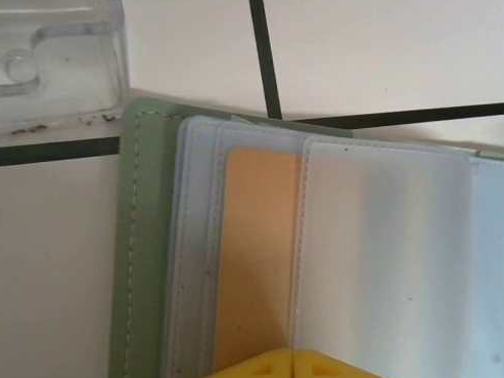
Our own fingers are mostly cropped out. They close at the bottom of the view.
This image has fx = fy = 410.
(1) Along the approach axis only, how far from the fingertips to the tan credit card, in centimetres?
Solution: 1.0 cm
(2) Is it an upward or downward move in the gripper's image to point at the tan credit card?
(1) up
(2) down
Solution: (1)
(3) What lateral offset separates the tan credit card from the gripper's fingertips, in centimetres?
Solution: left 0.8 cm
